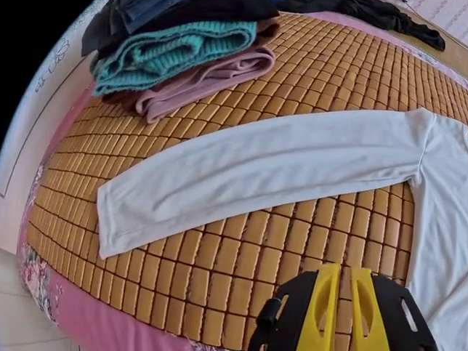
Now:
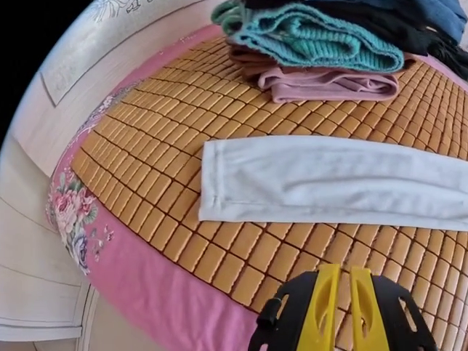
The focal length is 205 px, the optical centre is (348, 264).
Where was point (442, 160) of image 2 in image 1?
[335, 117]
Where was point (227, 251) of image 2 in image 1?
[125, 279]
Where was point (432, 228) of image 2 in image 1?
[316, 198]
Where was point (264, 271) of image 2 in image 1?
[153, 289]
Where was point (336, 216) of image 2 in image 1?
[200, 218]
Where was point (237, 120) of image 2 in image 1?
[122, 154]
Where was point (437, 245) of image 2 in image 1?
[328, 216]
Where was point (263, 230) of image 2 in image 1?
[145, 252]
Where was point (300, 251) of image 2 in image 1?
[176, 263]
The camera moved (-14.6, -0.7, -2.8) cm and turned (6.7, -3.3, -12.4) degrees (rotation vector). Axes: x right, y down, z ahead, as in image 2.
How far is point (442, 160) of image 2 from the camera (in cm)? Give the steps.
Same point in image 1: (335, 117)
Lens distortion: too large to triangulate
Estimated depth ≈ 36.4 cm
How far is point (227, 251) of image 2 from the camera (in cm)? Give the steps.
Same point in image 1: (125, 279)
Lens distortion: too large to triangulate
Estimated depth ≈ 22.4 cm
